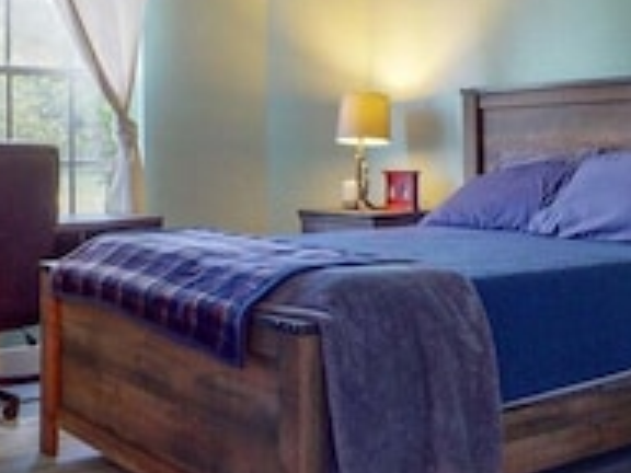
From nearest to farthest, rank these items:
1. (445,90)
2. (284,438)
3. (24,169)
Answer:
(284,438) → (24,169) → (445,90)

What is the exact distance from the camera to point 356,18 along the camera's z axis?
534 centimetres

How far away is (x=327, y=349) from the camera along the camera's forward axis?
2157 millimetres

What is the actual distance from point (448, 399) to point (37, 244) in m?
2.06

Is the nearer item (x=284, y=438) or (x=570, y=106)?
(x=284, y=438)

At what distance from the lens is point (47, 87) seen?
15.2 feet

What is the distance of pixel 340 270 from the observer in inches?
93.8

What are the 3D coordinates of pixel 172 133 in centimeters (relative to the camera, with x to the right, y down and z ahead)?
(-75, -56, 493)

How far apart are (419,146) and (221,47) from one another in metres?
1.21

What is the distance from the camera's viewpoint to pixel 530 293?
2611 millimetres

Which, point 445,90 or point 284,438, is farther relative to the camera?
point 445,90

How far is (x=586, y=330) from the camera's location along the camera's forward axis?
108 inches

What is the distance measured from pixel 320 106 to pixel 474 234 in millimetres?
1855

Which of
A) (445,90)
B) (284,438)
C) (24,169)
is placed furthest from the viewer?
(445,90)

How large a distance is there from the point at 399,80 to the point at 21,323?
2.47 metres

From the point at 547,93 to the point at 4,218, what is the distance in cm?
241

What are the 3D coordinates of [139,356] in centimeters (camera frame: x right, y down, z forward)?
(-52, 34, 284)

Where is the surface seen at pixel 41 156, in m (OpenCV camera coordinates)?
(-1.09, -0.33, 3.73)

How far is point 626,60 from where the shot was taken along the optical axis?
3935mm

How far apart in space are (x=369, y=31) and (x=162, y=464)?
3293 mm

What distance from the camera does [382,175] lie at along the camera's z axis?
524 cm

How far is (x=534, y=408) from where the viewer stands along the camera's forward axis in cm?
263
